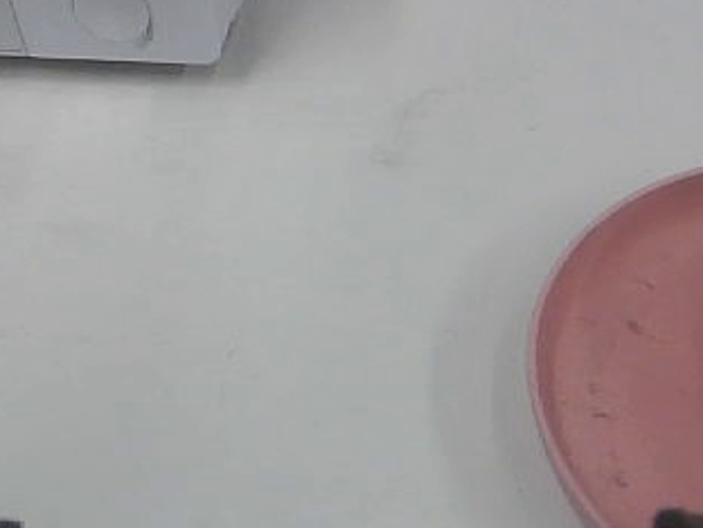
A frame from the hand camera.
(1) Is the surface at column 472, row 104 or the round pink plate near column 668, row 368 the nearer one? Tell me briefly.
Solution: The round pink plate near column 668, row 368 is in front.
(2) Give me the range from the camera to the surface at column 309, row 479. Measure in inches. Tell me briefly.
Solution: Maybe 15.6 inches.
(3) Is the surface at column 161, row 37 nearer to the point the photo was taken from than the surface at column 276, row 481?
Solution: nope
